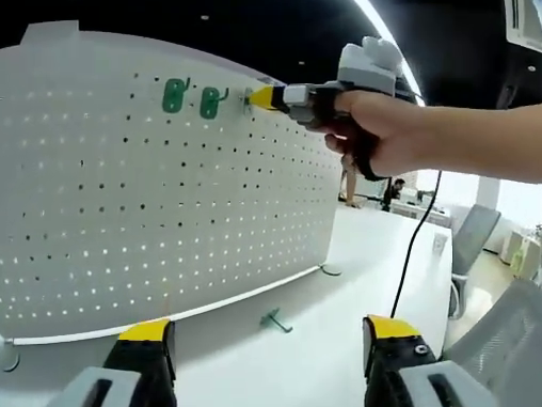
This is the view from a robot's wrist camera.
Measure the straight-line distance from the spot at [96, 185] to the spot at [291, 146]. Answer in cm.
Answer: about 31.6 centimetres
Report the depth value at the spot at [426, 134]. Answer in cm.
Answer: about 15.2 centimetres
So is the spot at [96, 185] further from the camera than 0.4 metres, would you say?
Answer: no
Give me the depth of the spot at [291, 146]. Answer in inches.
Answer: about 15.7 inches
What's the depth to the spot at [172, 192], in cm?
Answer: about 26.3 centimetres
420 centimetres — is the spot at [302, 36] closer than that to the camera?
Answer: yes
